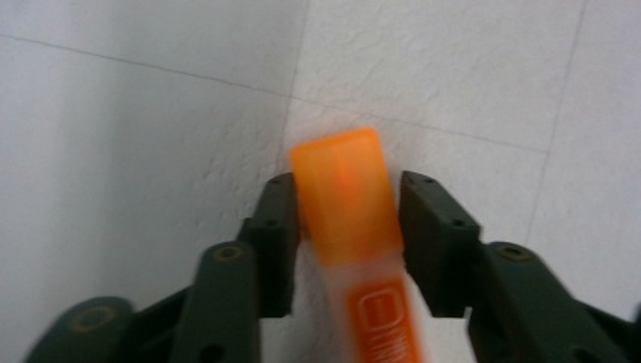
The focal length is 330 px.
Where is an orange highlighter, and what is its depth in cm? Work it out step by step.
Location: (345, 195)
Opposite edges: (320, 262), (400, 242)
Size in the image = √((400 - 320)² + (262 - 242)²) = 82 px
Actual size ≈ 2.2 cm
Distance from the camera = focal length · actual size / size in the image = 330 · 2.2 / 82 = 8.9 cm
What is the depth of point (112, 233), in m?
0.108
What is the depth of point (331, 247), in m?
0.087
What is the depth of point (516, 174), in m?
0.115
